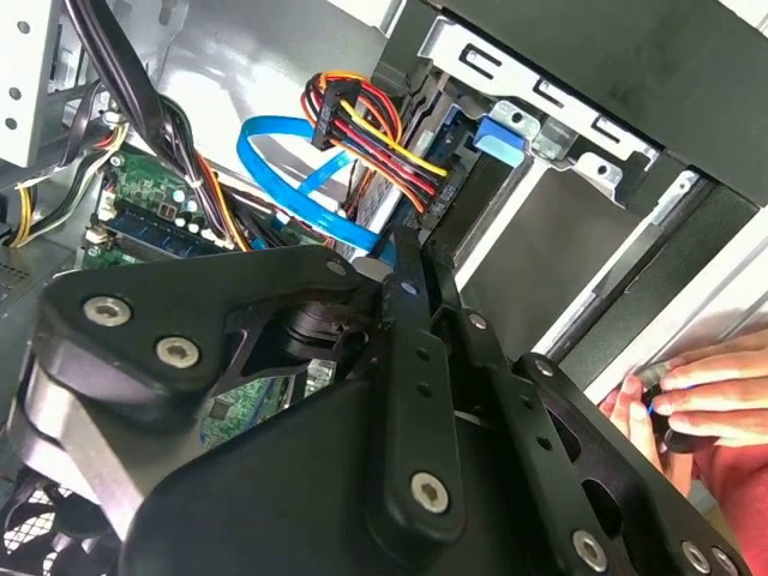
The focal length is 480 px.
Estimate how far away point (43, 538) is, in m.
0.315
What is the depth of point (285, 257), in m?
0.106
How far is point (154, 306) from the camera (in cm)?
7.5
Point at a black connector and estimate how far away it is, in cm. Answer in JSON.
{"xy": [342, 89], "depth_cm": 16.0}
